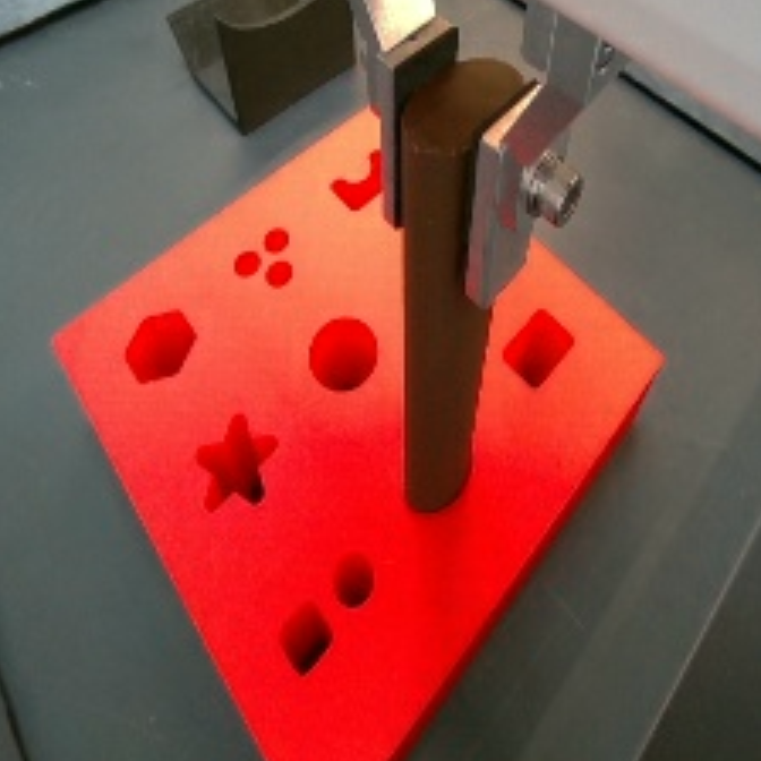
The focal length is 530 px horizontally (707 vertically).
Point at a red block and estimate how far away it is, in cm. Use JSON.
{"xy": [256, 446], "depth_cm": 25.2}
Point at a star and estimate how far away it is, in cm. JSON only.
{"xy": [232, 463], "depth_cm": 25.8}
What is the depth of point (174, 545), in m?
0.224
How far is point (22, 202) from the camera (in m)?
0.388
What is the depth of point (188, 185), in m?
0.399
